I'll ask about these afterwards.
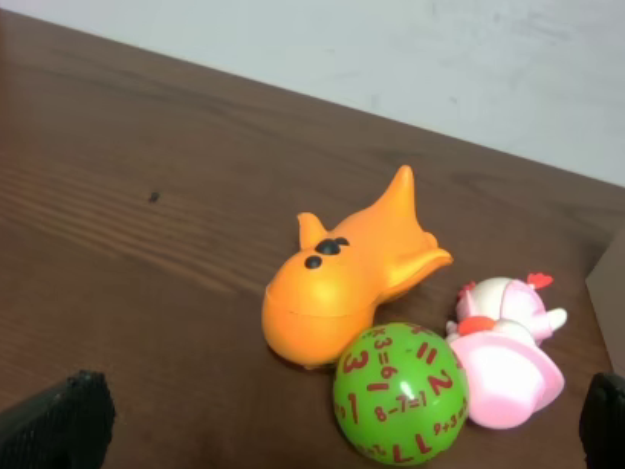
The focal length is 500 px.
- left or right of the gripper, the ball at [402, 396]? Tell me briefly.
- The ball at [402, 396] is positioned to the gripper's right.
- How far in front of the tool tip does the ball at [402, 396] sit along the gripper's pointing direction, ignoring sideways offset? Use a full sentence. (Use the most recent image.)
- The gripper's remaining advance to be level with the ball at [402, 396] is 9 cm.
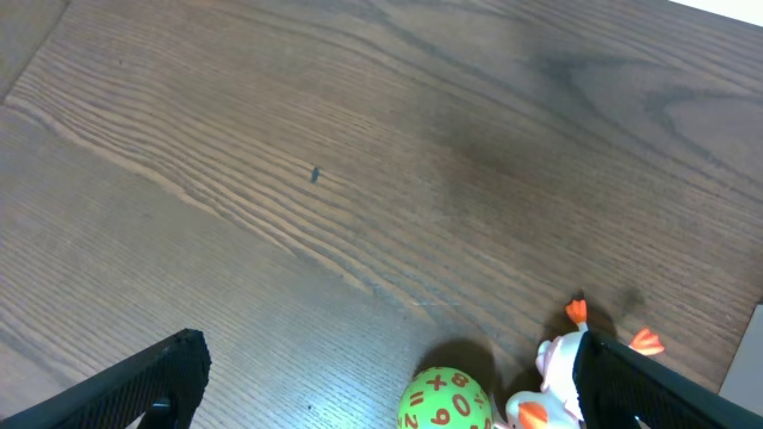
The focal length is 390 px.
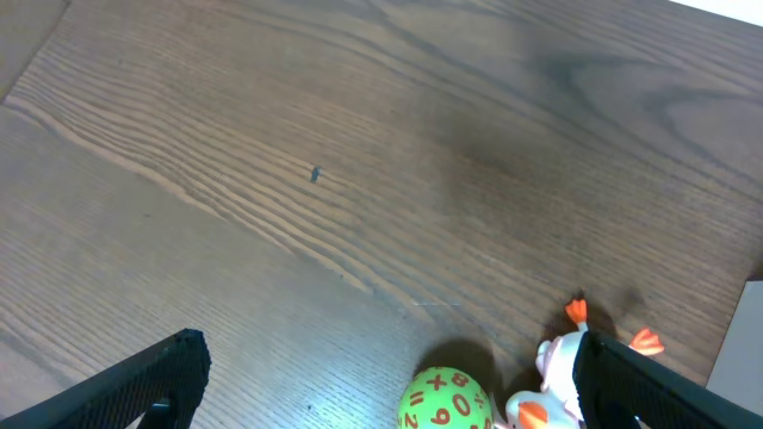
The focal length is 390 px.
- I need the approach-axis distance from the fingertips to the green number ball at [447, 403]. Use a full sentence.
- The approach depth from the fingertips to the green number ball at [447, 403] is about 10 cm.
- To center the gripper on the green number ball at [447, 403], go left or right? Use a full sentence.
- From the hand's current position, the green number ball at [447, 403] is to the right.
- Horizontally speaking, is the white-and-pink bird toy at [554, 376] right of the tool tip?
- Yes
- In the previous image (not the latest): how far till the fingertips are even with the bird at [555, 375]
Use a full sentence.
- Along the gripper's pointing direction, the bird at [555, 375] lies ahead of the fingertips by 12 cm.
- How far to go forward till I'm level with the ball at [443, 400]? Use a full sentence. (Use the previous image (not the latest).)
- Along the tool axis, the ball at [443, 400] sits beyond the tool tip by 10 cm.
